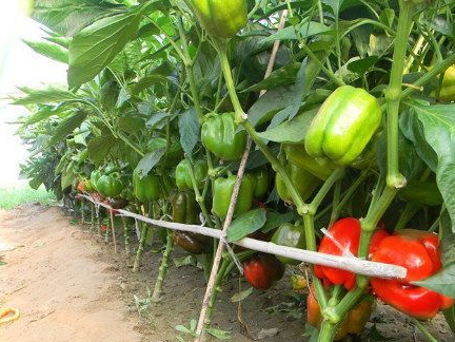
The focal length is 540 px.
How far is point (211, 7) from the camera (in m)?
0.585
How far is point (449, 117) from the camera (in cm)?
50.1
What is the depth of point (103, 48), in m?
0.661
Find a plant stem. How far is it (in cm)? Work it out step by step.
Position in the image: (163, 266)
Edge pixels: (155, 299), (172, 230)
Apparent span = sqrt((172 - 155)^2 + (299 - 230)^2) = 71 px
Physical span: about 16.3 cm
Distance = focal length * physical span / apparent span = 540 * 16.3 / 71 = 124.0 cm
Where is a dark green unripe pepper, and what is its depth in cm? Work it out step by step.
Position in the image: (342, 127)
Edge pixels: (317, 160), (369, 94)
Apparent span = sqrt((369 - 317)^2 + (160 - 94)^2) = 84 px
Physical span: about 8.5 cm
Distance = focal length * physical span / apparent span = 540 * 8.5 / 84 = 54.6 cm
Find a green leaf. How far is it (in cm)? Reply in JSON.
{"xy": [452, 152], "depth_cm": 48.2}
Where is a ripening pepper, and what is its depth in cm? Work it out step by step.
Position in the image: (417, 269)
Edge pixels: (403, 229), (418, 318)
Apparent span = sqrt((418 - 403)^2 + (318 - 229)^2) = 90 px
Physical span: about 9.5 cm
Distance = focal length * physical span / apparent span = 540 * 9.5 / 90 = 57.0 cm
